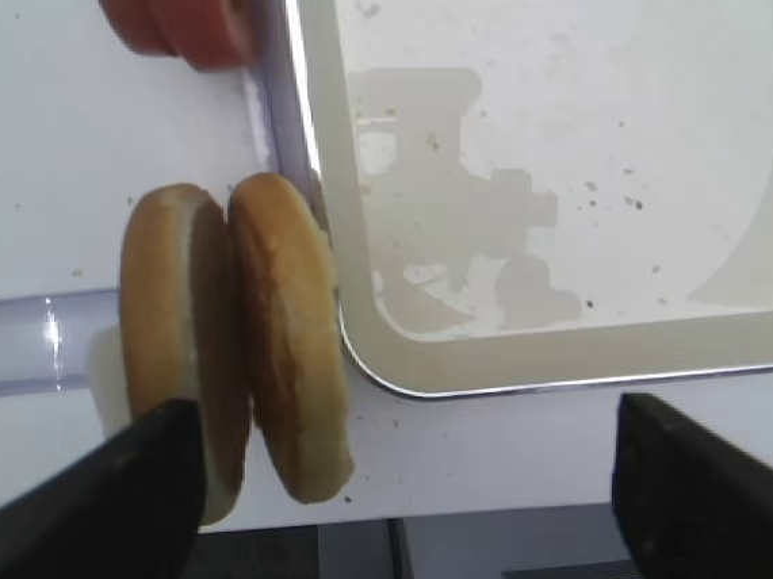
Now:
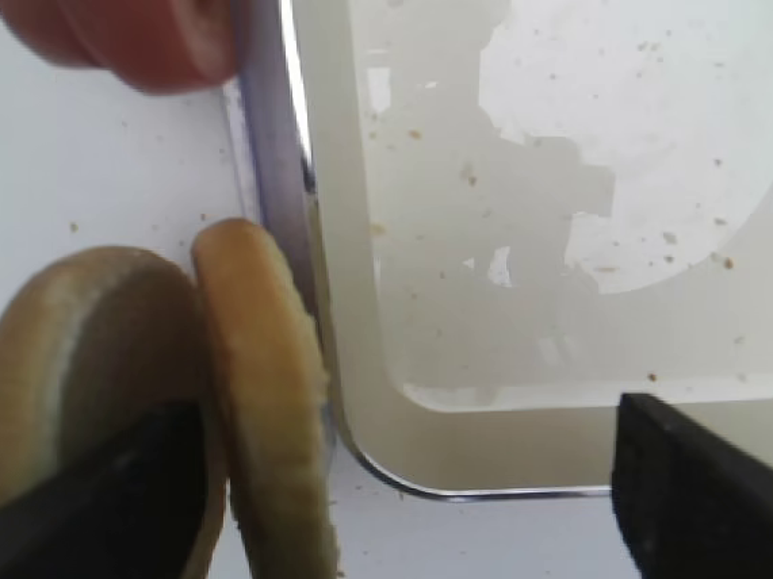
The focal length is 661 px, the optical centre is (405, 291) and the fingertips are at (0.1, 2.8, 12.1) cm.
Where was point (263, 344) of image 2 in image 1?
[293, 245]
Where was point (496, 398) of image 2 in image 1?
[463, 329]
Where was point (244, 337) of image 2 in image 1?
[279, 241]
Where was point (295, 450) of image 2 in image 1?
[320, 313]
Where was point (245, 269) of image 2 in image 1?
[277, 200]
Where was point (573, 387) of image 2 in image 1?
[526, 316]
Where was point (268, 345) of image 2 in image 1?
[297, 246]
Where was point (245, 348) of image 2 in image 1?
[281, 247]
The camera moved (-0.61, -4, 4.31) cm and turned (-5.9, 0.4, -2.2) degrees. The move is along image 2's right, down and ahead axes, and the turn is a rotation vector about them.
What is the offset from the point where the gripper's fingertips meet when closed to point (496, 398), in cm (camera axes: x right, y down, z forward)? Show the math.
In image 1: (463, 329)
Lens distortion: small
Corrected for the turn = (463, 329) rotated by (5.9, -0.4, 2.2) degrees = (458, 263)
Parallax in y = 263 − 398 = -135 px
Pixels from centre = 263 − 291 = -28 px
Depth = (focal length × move down − pixels from centre × move ahead) / parallax = (661 × (-4) − (-28) × 4.31) / (-135) = (-2644 − (-120.68)) / (-135) = -2523.32 / (-135) = 18.7 cm
Right of the camera = (x − centre x) × depth / focal length = (496 − 405) × 18.7 / 661 = 2.6 cm
Down from the camera = (y − centre y) × depth / focal length = (398 − 291) × 18.7 / 661 = 3.0 cm
From the fingertips = (right, down, depth) − fingertips = (2.6, 3.0, 18.7) − (0.1, 2.8, 12.1) = (2.5, 0.2, 6.6) cm
If I closed now, would that point be between the fingertips? no
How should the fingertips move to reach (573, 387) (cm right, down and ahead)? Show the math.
In image 1: (526, 316)
Lens distortion: small
Corrected for the turn = (526, 316) rotated by (5.9, -0.4, 2.2) degrees = (522, 252)
Parallax in y = 252 − 387 = -135 px
Pixels from centre = 252 − 291 = -39 px
Depth = (focal length × move down − pixels from centre × move ahead) / parallax = (661 × (-4) − (-39) × 4.31) / (-135) = (-2644 − (-168.09)) / (-135) = -2475.91 / (-135) = 18.3 cm
Right of the camera = (x − centre x) × depth / focal length = (573 − 405) × 18.3 / 661 = 4.7 cm
Down from the camera = (y − centre y) × depth / focal length = (387 − 291) × 18.3 / 661 = 2.7 cm
From the fingertips = (right, down, depth) − fingertips = (4.7, 2.7, 18.3) − (0.1, 2.8, 12.1) = (4.6, -0.1, 6.2) cm
If I closed now, would that point be between the fingertips? no
